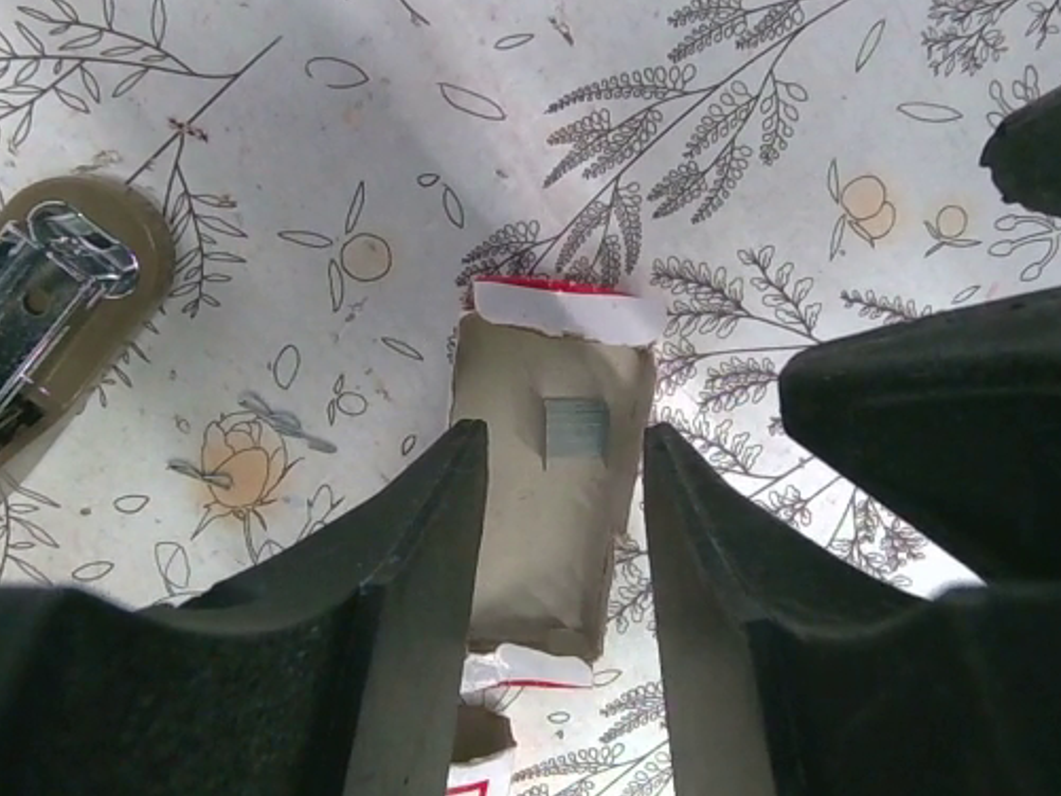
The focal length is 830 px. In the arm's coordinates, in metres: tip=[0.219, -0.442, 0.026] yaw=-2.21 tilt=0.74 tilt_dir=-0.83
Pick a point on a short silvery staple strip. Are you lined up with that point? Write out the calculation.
Short silvery staple strip: at (577, 428)
Spot straight below the gripper: (550, 421)
Offset right in the picture ≈ 0.006 m
Offset up in the picture ≈ -0.001 m
Picture right, in the arm's axes = (cos(yaw), sin(yaw)) = (cos(-2.21), sin(-2.21)) = (-0.597, -0.803)
Picture up, in the arm's axes = (-sin(yaw), cos(yaw)) = (0.803, -0.597)
Move = offset right × picture right + offset up × picture up = 0.006 × (-0.597, -0.803) + (-0.001) × (0.803, -0.597) = (-0.004, -0.004) m
Target = tip + move = (0.219, -0.442) + (-0.004, -0.004) = (0.215, -0.446) m
Length of the move = √((-0.004)² + (-0.004)²) = 0.006 m
Lined up (within 0.02 m)? 0.006 < 0.02, so yes
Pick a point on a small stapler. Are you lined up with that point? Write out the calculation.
Small stapler: at (5, 316)
Spot straight below the gripper: (550, 421)
Offset right in the picture ≈ -0.090 m
Offset up in the picture ≈ 0.024 m
Picture right, in the arm's axes = (cos(yaw), sin(yaw)) = (cos(-2.21), sin(-2.21)) = (-0.597, -0.803)
Picture up, in the arm's axes = (-sin(yaw), cos(yaw)) = (0.803, -0.597)
Move = offset right × picture right + offset up × picture up = -0.090 × (-0.597, -0.803) + 0.024 × (0.803, -0.597) = (0.073, 0.058) m
Target = tip + move = (0.219, -0.442) + (0.073, 0.058) = (0.292, -0.384) m
Length of the move = √(0.073² + 0.058²) = 0.093 m
Lined up (within 0.02 m)? 0.093 ≥ 0.02, so no
